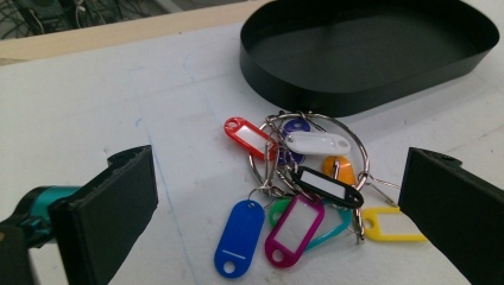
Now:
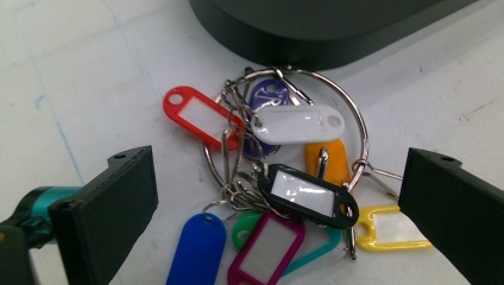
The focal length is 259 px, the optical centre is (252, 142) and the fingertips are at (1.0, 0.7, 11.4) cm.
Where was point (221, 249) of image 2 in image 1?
[260, 225]
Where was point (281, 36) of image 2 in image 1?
[305, 89]
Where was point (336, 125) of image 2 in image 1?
[344, 146]
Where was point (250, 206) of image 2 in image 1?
[282, 195]
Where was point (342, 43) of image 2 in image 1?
[347, 96]
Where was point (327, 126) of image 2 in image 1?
[338, 146]
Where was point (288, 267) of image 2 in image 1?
[311, 243]
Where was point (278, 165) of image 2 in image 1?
[305, 167]
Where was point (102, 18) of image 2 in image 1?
[184, 77]
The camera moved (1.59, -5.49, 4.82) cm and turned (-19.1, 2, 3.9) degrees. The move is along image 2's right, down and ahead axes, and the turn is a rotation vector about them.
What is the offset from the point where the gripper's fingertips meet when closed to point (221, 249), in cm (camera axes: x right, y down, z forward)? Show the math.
Same point in image 1: (260, 225)
Lens distortion: small
With the camera's turn undone = (260, 225) rotated by (19.1, -2, -3.9) degrees = (253, 136)
Shift in y = 136 − 249 = -113 px
Pixels from centre = 136 − 142 = -6 px
Depth = (focal length × move down − pixels from centre × move ahead) / shift = (259 × (-5.49) − (-6) × 4.82) / (-113) = (-1421.91 − (-28.92)) / (-113) = -1392.99 / (-113) = 12.3 cm
Right of the camera = (x − centre x) × depth / focal length = (221 − 252) × 12.3 / 259 = -1.5 cm
Down from the camera = (y − centre y) × depth / focal length = (249 − 142) × 12.3 / 259 = 5.1 cm
From the fingertips = (right, down, depth) − fingertips = (-1.5, 5.1, 12.3) − (1.0, 0.7, 11.4) = (-2.5, 4.4, 0.9) cm
Would the fingertips close on that exact spot? no
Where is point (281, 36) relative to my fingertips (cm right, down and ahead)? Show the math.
Same point in image 1: (305, 89)
Lens distortion: small
With the camera's turn undone = (305, 89) rotated by (19.1, -2, -3.9) degrees = (295, -15)
Shift in y = -15 − 36 = -51 px
Pixels from centre = -15 − 142 = -157 px
Depth = (focal length × move down − pixels from centre × move ahead) / shift = (259 × (-5.49) − (-157) × 4.82) / (-51) = (-1421.91 − (-756.74)) / (-51) = -665.17 / (-51) = 13.0 cm
Right of the camera = (x − centre x) × depth / focal length = (281 − 252) × 13.0 / 259 = 1.5 cm
Down from the camera = (y − centre y) × depth / focal length = (36 − 142) × 13.0 / 259 = -5.3 cm
From the fingertips = (right, down, depth) − fingertips = (1.5, -5.3, 13.0) − (1.0, 0.7, 11.4) = (0.5, -6.0, 1.6) cm
Would the fingertips close on that exact spot? no
